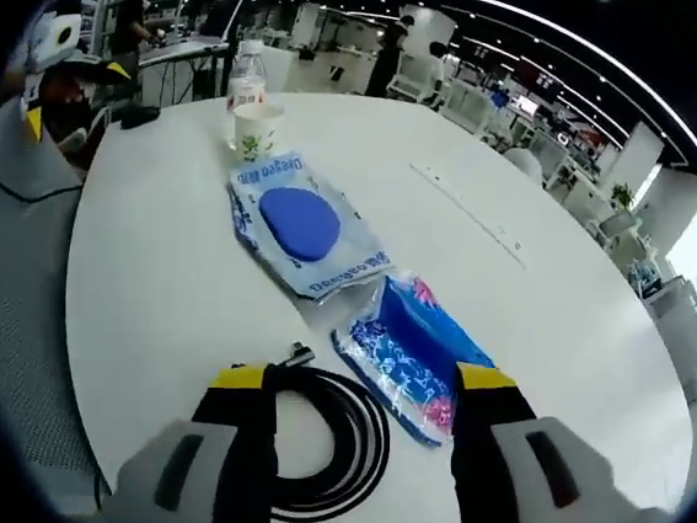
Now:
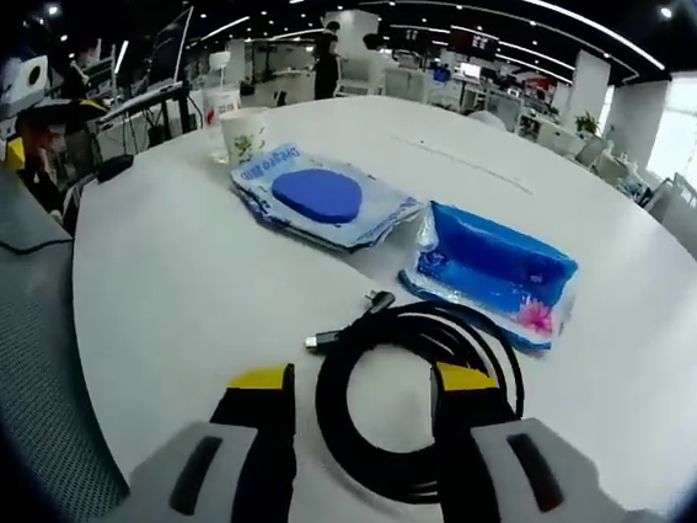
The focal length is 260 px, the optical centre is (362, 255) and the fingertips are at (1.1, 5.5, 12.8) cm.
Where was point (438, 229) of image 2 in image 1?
[383, 303]
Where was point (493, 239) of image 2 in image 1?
[428, 331]
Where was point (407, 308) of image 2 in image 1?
[318, 371]
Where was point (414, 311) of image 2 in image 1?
[323, 376]
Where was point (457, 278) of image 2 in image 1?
[384, 354]
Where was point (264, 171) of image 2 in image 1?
[262, 178]
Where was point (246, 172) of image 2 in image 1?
[243, 175]
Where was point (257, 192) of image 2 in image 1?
[244, 202]
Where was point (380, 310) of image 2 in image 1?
[295, 365]
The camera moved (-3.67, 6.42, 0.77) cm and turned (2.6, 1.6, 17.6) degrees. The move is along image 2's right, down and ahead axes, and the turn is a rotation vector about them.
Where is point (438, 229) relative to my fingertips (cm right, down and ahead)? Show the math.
Match in image 1: (383, 303)
Lens distortion: small
Without the rotation = (383, 303) rotated by (-2.6, -1.6, -17.6) degrees = (391, 307)
Shift in y = 307 - 229 = 78 px
Pixels from centre = 307 - 255 = 52 px
Depth = (focal length * move down - pixels from centre * move ahead) / shift = (260 * 6.42 - 52 * 0.77) / 78 = (1669.2 - 40.04) / 78 = 1629.16 / 78 = 20.9 cm
Right of the camera = (x - centre x) * depth / focal length = (438 - 362) * 20.9 / 260 = 6.1 cm
Down from the camera = (y - centre y) * depth / focal length = (229 - 255) * 20.9 / 260 = -2.1 cm
From the fingertips = (right, down, depth) - fingertips = (6.1, -2.1, 20.9) - (1.1, 5.5, 12.8) = (5.0, -7.6, 8.1) cm
Would closing now pinch that exact spot? no
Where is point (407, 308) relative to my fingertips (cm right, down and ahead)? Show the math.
Match in image 1: (318, 371)
Lens distortion: too large to triangulate
Depth ≈ 15.6 cm
Right of the camera = (x - centre x) * depth / focal length = (407 - 362) * 15.6 / 260 = 2.7 cm
Down from the camera = (y - centre y) * depth / focal length = (308 - 255) * 15.6 / 260 = 3.2 cm
From the fingertips = (right, down, depth) - fingertips = (2.7, 3.2, 15.6) - (1.1, 5.5, 12.8) = (1.6, -2.3, 2.8) cm
Would closing now pinch that exact spot? no
